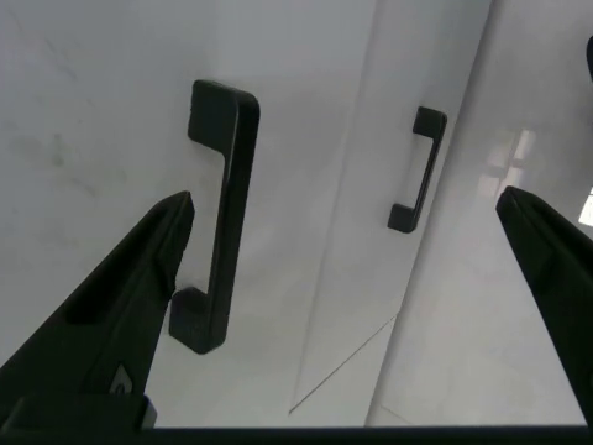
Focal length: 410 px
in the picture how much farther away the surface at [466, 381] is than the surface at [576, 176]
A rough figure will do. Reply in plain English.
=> From the camera, the surface at [466, 381] is more distant than the surface at [576, 176] by 0.11 m.
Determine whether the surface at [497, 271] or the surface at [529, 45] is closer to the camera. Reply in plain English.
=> Of the surface at [497, 271] and the surface at [529, 45], the camera is closer to the surface at [529, 45].
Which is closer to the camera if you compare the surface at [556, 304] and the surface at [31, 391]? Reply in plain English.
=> Measured from the camera, the closer of the surface at [556, 304] and the surface at [31, 391] is the surface at [31, 391].
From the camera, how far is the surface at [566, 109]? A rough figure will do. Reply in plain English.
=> The camera sees the surface at [566, 109] at a depth of 0.39 m.
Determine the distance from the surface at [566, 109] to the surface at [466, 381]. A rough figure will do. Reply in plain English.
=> The direct distance between the surface at [566, 109] and the surface at [466, 381] works out to 0.34 m.
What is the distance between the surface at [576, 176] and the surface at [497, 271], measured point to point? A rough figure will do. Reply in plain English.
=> Going straight from the surface at [576, 176] to the surface at [497, 271] covers 0.13 m.
